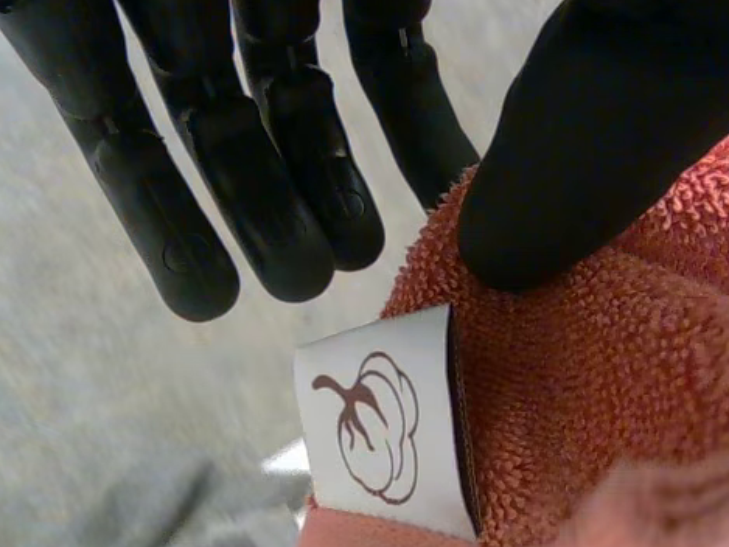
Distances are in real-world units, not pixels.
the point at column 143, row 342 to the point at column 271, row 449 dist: 6 in
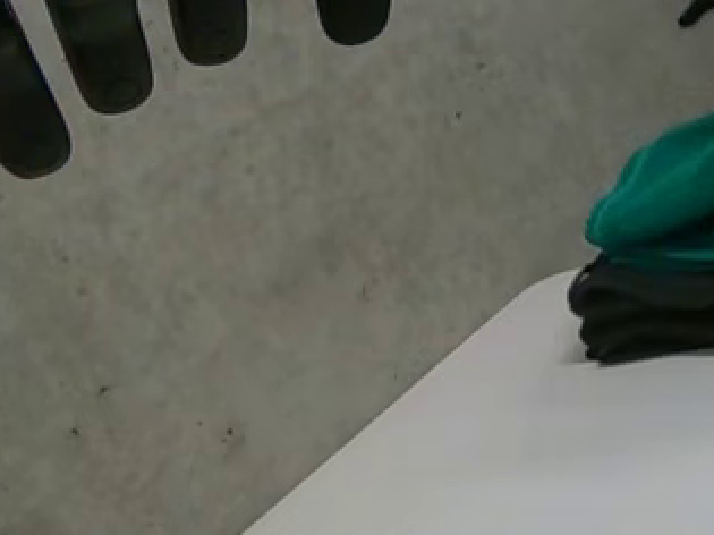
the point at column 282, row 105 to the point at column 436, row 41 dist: 9 in
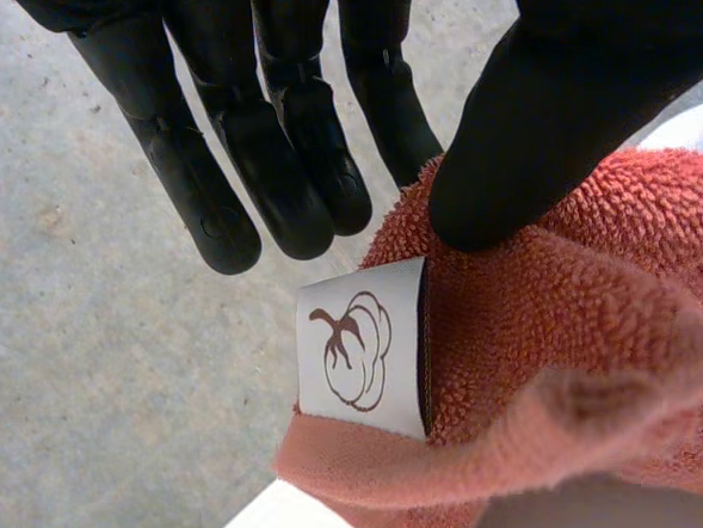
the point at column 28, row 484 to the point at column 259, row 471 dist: 10 in
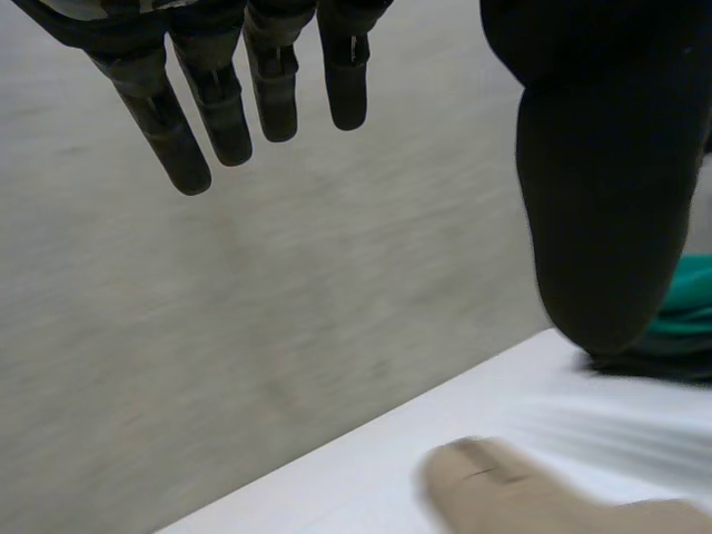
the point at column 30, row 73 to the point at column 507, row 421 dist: 29 in
